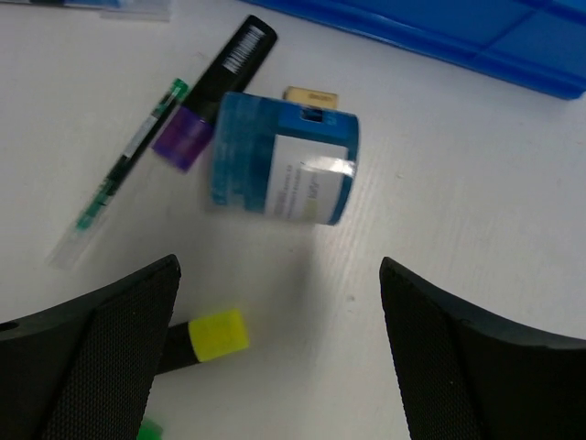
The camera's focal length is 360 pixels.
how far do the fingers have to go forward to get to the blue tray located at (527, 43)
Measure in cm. 13.3 centimeters.
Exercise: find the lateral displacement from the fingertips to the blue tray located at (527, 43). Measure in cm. 14.3 centimeters right.
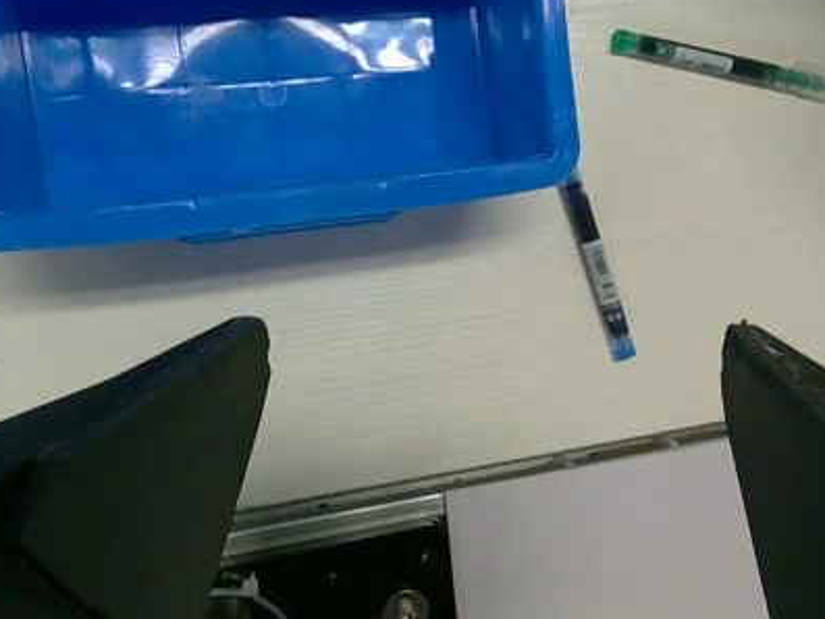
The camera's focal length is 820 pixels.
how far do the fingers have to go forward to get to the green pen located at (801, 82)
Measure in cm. 23.7 centimeters.
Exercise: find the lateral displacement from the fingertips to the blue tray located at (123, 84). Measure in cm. 15.2 centimeters left.
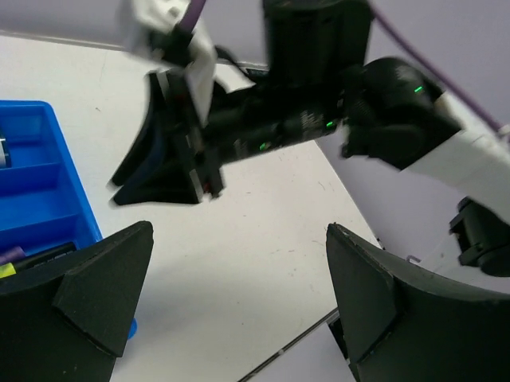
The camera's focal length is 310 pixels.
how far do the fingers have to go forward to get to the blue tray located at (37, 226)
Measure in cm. 12.9 centimeters.
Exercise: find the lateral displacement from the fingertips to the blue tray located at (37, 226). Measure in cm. 25.8 centimeters left.
